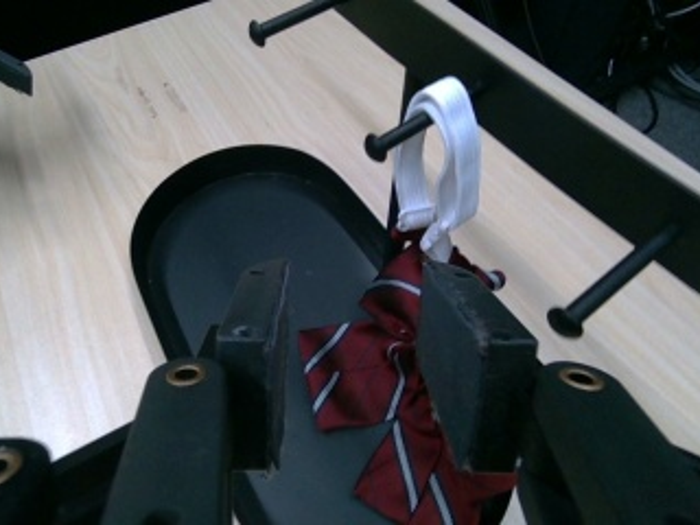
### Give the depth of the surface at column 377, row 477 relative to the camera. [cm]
24.5 cm.

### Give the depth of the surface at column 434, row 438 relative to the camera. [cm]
24.7 cm.

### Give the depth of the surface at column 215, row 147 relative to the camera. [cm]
38.9 cm.

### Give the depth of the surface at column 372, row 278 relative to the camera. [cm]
31.6 cm.

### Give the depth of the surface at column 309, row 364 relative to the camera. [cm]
27.3 cm.

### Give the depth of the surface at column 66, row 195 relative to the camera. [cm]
36.0 cm.

